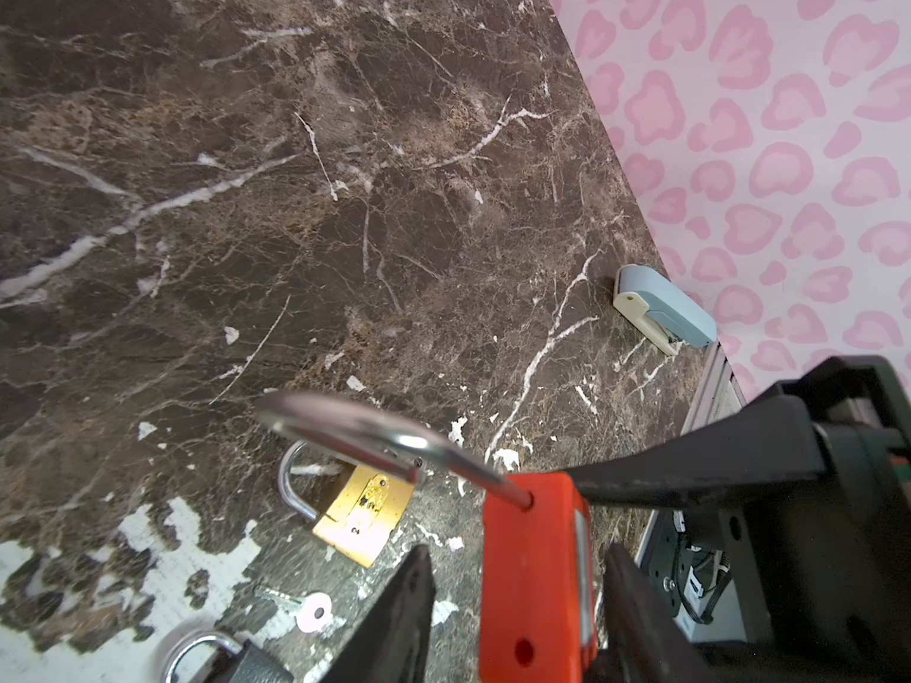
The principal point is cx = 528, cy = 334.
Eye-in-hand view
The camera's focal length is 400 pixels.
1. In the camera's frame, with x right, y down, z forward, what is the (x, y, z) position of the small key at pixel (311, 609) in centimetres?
[-10.6, 13.2, 20.8]
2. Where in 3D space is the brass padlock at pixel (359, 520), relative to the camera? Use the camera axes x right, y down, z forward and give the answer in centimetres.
[-8.4, 9.2, 21.6]
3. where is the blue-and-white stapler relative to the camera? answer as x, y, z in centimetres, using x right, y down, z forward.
[15.5, -3.8, 45.2]
